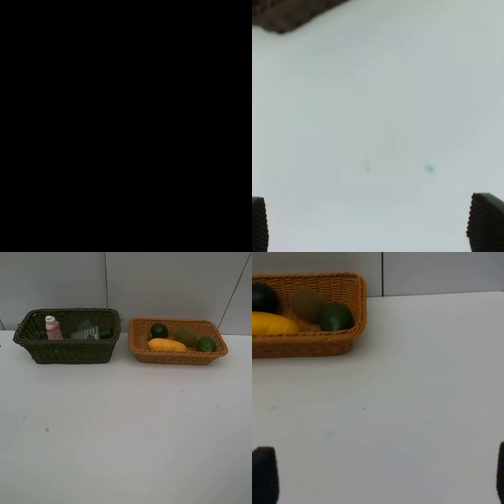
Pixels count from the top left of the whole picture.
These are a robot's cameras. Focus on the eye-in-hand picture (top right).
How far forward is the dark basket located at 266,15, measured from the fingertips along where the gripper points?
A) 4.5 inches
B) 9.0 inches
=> B
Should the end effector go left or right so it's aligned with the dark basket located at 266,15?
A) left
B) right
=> A
